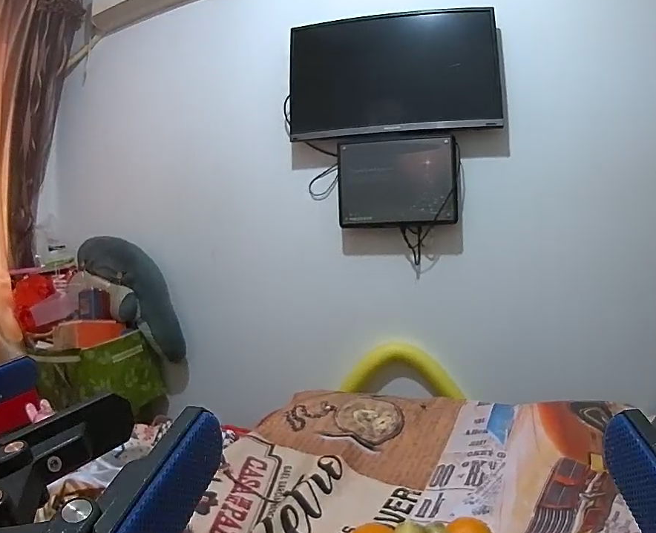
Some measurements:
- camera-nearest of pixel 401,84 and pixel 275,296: pixel 401,84
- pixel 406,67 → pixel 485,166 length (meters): 0.4
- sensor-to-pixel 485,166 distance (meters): 1.4
